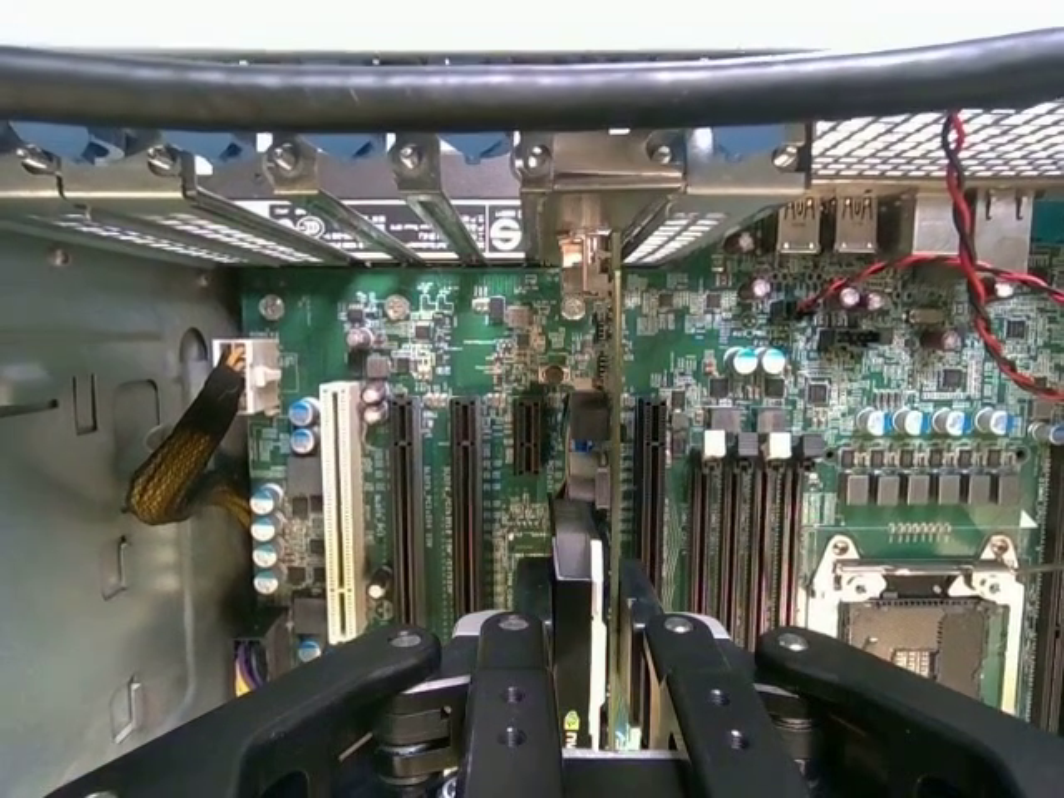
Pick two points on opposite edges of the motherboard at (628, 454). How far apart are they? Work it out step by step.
True size ≈ 27.4 cm
Endpoints: (250, 427), (1046, 485)
Size in pixels = √((1046 - 250)² + (485 - 427)²) = 798 px
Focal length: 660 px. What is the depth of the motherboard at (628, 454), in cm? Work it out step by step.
Depth = focal length × true size / size in pixels = 660 × 27.4 / 798 = 22.7 cm
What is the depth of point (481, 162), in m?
0.106
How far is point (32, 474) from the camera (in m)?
0.137
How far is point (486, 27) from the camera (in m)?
0.063
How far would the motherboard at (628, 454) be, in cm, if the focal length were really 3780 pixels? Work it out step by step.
Depth = focal length × true size / size in pixels = 3780 × 27.4 / 798 = 129.8 cm
